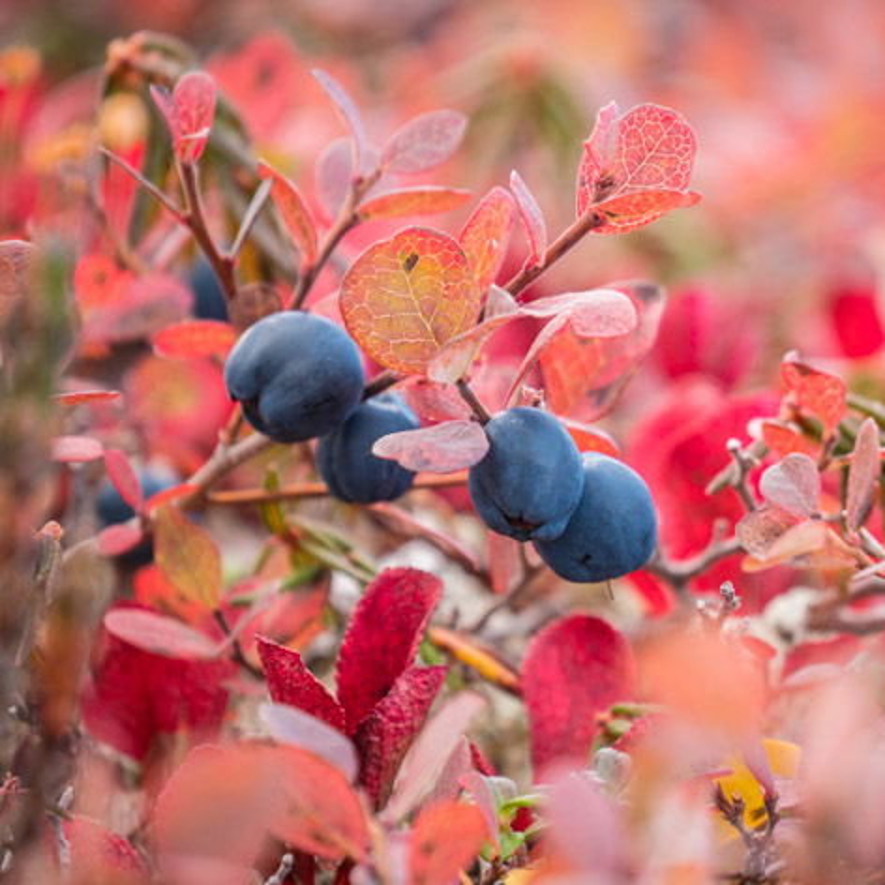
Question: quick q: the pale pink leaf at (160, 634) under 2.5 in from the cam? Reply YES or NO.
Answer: NO.

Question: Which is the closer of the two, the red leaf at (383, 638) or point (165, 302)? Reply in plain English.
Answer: Of the red leaf at (383, 638) and point (165, 302), the shallower in depth is the red leaf at (383, 638).

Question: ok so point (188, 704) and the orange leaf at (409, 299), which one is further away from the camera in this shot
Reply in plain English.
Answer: Of the two, point (188, 704) and the orange leaf at (409, 299), the farther is point (188, 704).

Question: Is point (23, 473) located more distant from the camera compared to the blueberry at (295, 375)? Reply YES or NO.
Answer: NO.

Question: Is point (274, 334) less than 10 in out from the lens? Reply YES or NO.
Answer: YES.

